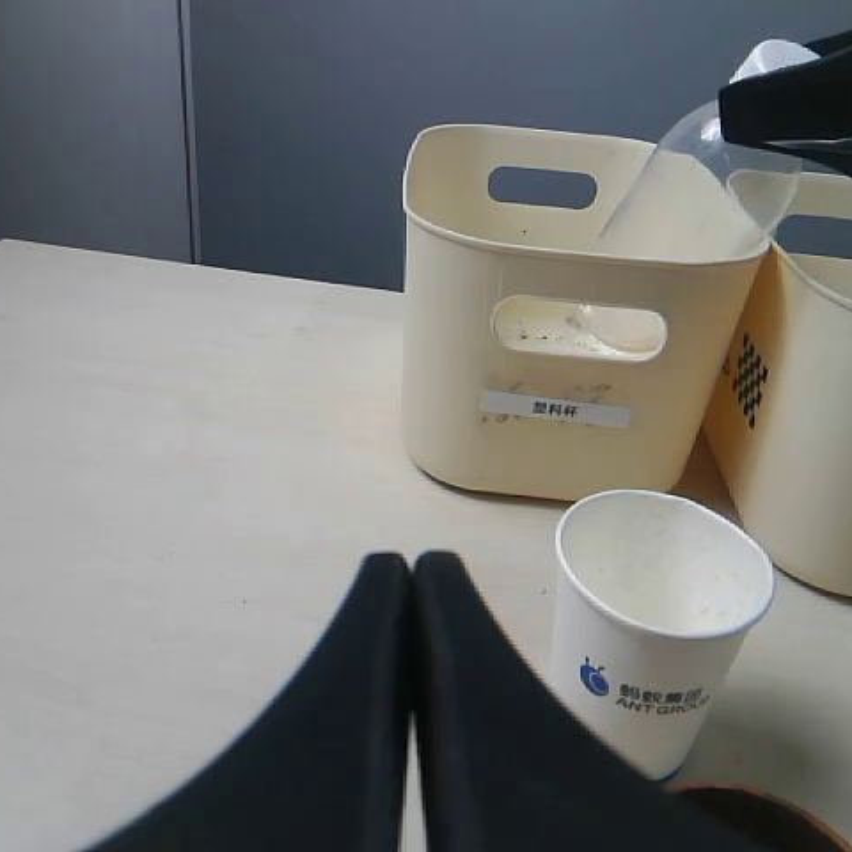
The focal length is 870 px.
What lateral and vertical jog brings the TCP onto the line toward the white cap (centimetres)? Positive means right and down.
+14.6, -7.3
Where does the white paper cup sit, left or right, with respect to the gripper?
right
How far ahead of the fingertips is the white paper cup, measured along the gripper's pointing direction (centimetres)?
20.4
